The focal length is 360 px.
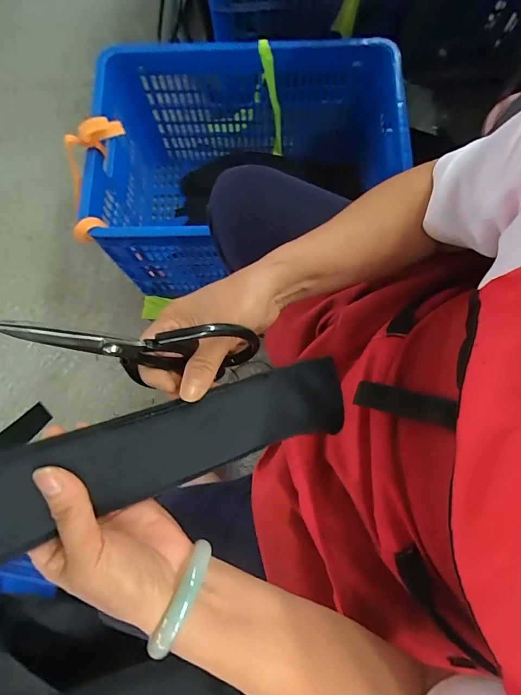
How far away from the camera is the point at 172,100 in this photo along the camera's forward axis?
2.620 feet

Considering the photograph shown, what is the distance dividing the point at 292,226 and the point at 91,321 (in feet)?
2.052

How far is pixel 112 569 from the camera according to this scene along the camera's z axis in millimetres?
212

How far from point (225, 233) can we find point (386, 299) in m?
0.242

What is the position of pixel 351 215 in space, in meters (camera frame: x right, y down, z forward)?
(0.088, -0.127, 0.350)

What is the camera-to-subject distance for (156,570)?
227 mm

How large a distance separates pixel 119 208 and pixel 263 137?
39.9cm

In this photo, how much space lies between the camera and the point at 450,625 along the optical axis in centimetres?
32.0

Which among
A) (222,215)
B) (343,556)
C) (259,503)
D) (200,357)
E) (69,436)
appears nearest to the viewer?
(69,436)

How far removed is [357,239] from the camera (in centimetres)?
34.1

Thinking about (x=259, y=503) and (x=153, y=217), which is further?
(x=153, y=217)

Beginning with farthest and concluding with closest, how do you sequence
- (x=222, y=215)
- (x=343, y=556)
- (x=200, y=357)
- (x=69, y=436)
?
(x=222, y=215)
(x=343, y=556)
(x=200, y=357)
(x=69, y=436)

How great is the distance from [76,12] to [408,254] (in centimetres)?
141.9

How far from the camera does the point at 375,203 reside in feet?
1.154

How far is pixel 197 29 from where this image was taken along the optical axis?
103.0 cm

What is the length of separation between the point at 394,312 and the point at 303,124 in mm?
673

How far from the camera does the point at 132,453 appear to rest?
241 millimetres

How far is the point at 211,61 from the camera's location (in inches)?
28.31

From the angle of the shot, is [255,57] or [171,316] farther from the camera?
[255,57]

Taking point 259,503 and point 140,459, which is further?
point 259,503

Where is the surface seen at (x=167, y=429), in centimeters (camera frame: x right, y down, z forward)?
(-6.5, 5.8, 25.7)

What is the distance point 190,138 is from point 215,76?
0.574 ft

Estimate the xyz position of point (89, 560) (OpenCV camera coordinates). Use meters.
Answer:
(-0.098, 0.123, 0.210)
